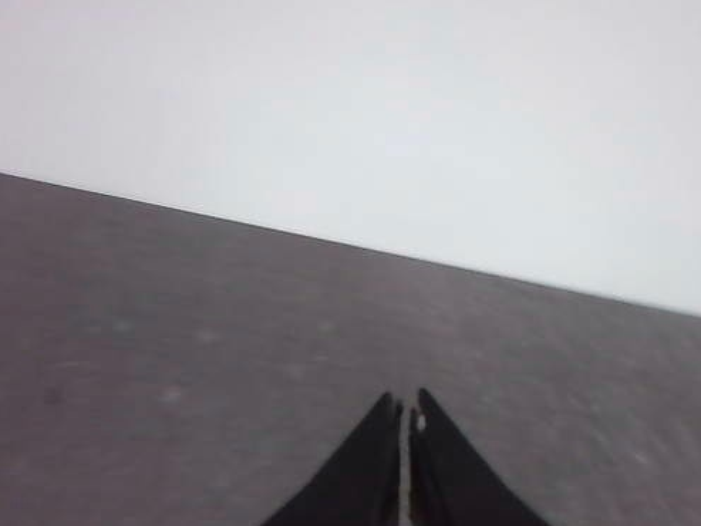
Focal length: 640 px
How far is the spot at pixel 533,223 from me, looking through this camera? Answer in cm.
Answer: 78.8 centimeters.
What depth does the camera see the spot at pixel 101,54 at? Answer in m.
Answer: 0.632 meters.
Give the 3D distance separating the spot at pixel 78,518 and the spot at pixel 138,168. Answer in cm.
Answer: 39.1 centimeters.
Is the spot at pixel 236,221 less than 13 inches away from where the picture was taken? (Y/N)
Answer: N.
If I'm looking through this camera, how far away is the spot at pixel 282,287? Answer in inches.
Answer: 26.0 inches.
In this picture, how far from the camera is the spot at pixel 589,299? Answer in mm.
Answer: 855 millimeters.
